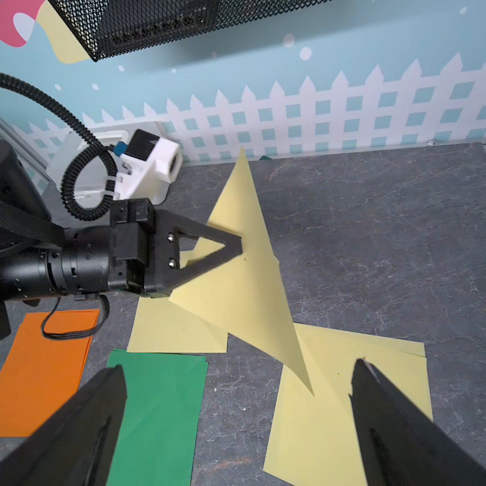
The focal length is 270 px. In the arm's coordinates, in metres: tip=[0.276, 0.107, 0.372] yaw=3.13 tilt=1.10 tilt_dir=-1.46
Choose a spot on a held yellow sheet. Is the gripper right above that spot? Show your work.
Held yellow sheet: at (241, 290)
Where the gripper would land: (296, 432)
Offset right in the image ≈ -0.023 m
Offset up in the image ≈ 0.092 m
Image right, in the arm's axes = (cos(yaw), sin(yaw)) = (cos(3.13), sin(3.13)) = (-1.000, 0.012)
Image up, in the arm's axes = (-sin(yaw), cos(yaw)) = (-0.012, -1.000)
Move = offset right · image right + offset up · image up = -0.023 · (-1.000, 0.012) + 0.092 · (-0.012, -1.000) = (0.022, -0.092) m
Goal = tip + move = (0.276, 0.107) + (0.022, -0.092) = (0.298, 0.015) m
Length of the move = √(0.022² + (-0.092)²) = 0.095 m
Lined up (within 0.02 m)? 0.095 ≥ 0.02, so no
